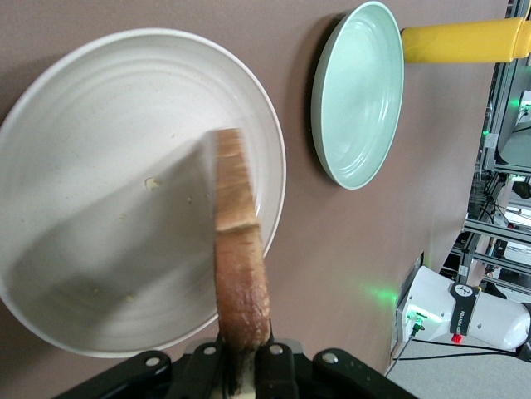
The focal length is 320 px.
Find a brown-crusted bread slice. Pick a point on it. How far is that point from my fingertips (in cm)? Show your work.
Where the fingertips would meet: pixel (247, 324), depth ~ 16.4 cm
Brown-crusted bread slice: pixel (241, 275), depth ~ 11.2 cm
Ahead = object depth - fingertip depth = 11.2 - 16.4 = -5.2 cm
Right of the fingertips ~ 0.1 cm
Down from the fingertips ~ -3.7 cm
Straight-line distance = sqrt(ahead**2 + right**2 + down**2) = sqrt((-5.2)**2 + 0.1**2 + (-3.7)**2) = 6.4 cm
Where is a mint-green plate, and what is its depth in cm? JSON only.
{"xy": [357, 92], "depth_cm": 37.5}
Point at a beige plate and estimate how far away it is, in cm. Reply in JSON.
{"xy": [100, 209], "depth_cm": 17.8}
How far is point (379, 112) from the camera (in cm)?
42.5
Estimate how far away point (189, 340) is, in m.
0.264
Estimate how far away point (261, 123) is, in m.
0.250
